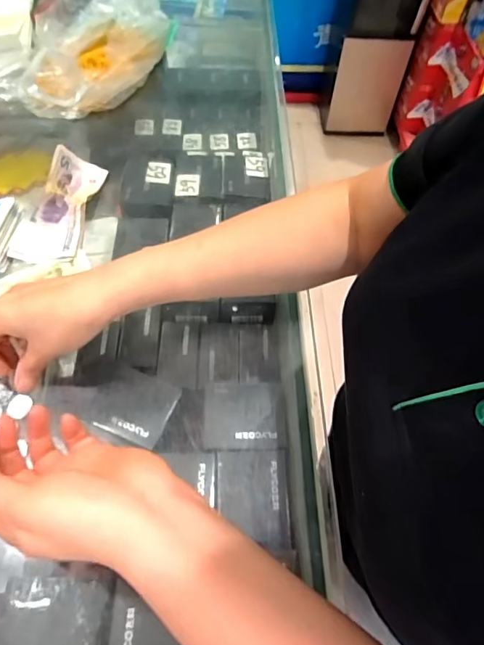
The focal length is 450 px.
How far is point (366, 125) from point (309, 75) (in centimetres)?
39.6

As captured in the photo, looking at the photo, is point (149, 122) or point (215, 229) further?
point (149, 122)

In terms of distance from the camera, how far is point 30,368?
37.0 cm

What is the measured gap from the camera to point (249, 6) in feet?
3.377

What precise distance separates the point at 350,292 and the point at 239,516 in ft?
0.719

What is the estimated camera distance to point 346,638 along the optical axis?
268mm

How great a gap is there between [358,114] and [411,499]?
1978 millimetres

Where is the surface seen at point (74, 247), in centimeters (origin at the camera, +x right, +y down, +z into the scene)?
(-16.6, -7.8, 44.8)

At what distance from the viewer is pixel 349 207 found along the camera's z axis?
35.1cm

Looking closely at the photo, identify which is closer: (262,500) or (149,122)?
(262,500)

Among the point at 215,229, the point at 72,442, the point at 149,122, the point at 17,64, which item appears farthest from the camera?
the point at 149,122

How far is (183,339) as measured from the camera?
52.0 cm

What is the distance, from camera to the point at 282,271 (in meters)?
0.363

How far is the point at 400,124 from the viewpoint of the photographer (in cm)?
185.7

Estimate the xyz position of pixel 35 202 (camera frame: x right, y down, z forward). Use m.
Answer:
(-0.331, -0.198, 0.712)

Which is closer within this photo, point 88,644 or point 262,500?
point 88,644

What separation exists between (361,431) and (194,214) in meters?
0.376

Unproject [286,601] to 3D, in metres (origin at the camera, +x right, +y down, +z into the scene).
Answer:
(0.024, 0.142, 0.264)

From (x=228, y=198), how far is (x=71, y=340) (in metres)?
0.291

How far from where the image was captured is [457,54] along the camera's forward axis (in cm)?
142.9

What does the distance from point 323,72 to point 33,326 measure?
215.0 cm

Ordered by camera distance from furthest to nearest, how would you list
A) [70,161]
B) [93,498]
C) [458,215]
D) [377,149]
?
1. [377,149]
2. [70,161]
3. [93,498]
4. [458,215]

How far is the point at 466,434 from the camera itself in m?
0.212
